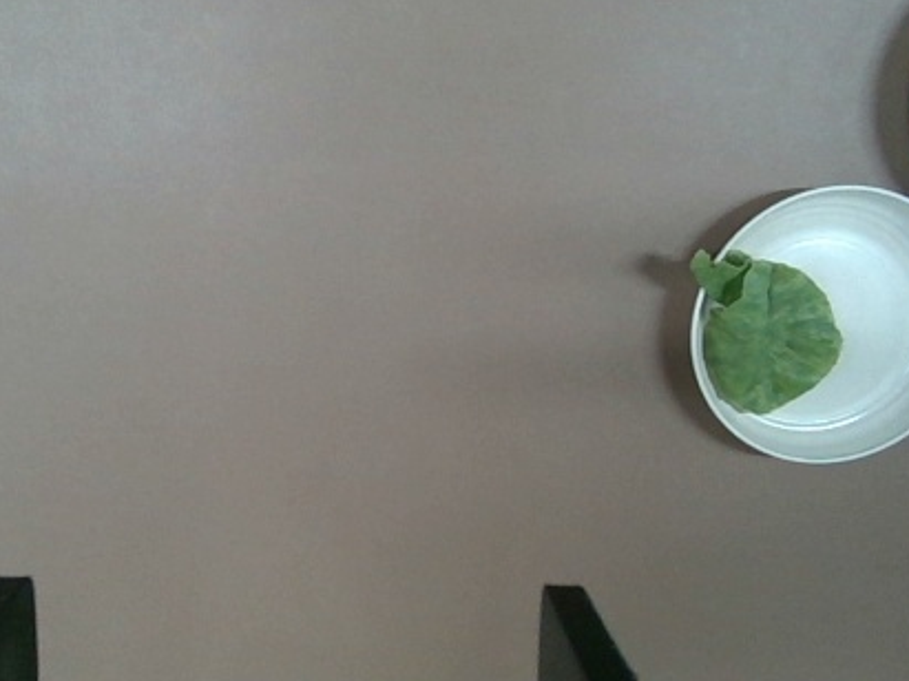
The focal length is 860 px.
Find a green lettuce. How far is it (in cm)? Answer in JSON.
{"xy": [770, 328], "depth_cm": 60.8}
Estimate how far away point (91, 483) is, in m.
0.65
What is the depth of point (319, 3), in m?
0.58
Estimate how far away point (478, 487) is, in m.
0.65
